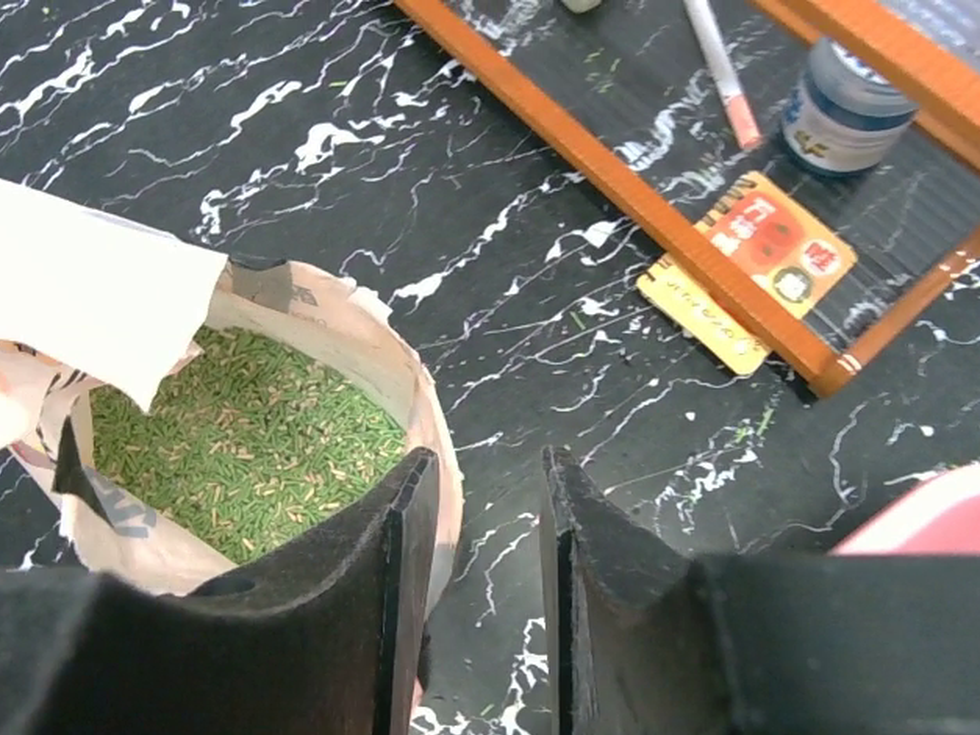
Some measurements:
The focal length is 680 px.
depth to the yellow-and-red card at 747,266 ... 38 cm
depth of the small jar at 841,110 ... 35 cm
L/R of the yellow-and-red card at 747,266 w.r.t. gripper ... right
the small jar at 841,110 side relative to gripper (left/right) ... right
